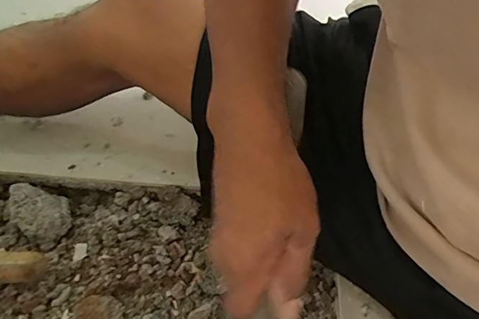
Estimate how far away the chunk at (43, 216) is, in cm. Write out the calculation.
Edge pixels: (40, 188), (41, 247)
Real size ≈ 7.1 cm
Size in the image = sqrt((41 - 40)^2 + (247 - 188)^2) = 59 px
Focal length ≈ 440 px
Depth = focal length * real size / size in the image = 440 * 7.1 / 59 = 52.9 cm
